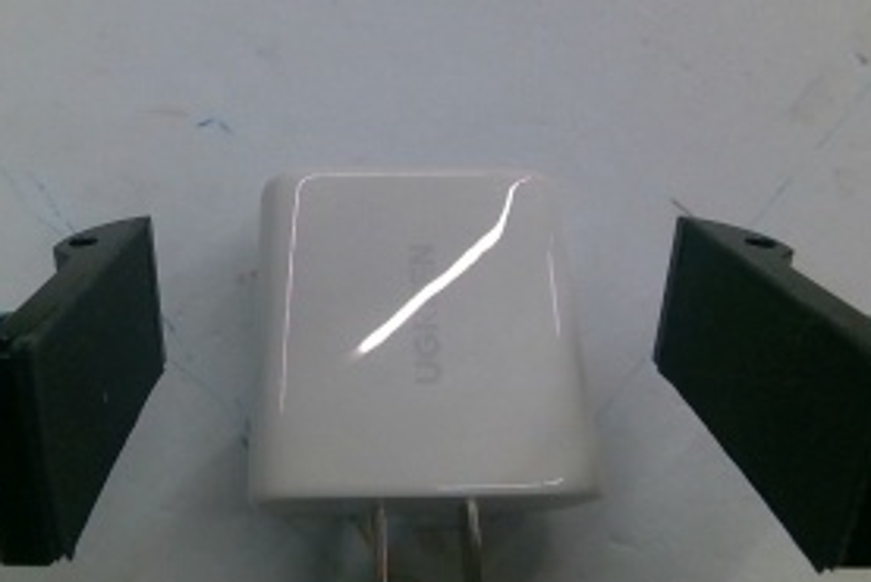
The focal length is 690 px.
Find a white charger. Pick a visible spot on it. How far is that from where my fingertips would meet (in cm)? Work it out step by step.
Where the fingertips would meet: pixel (407, 297), depth ≈ 11.4 cm
White charger: pixel (426, 416), depth ≈ 8.9 cm
Forward = object depth − fingertip depth = 8.9 − 11.4 = -2.5 cm
Right of the fingertips ≈ 0.0 cm
Down from the fingertips ≈ 1.4 cm
Distance = √(forward² + right² + down²) = √((-2.5)² + 0.0² + 1.4²) = 2.9 cm
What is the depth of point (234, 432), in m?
0.111
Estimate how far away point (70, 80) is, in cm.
14.3
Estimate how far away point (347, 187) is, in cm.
10.4
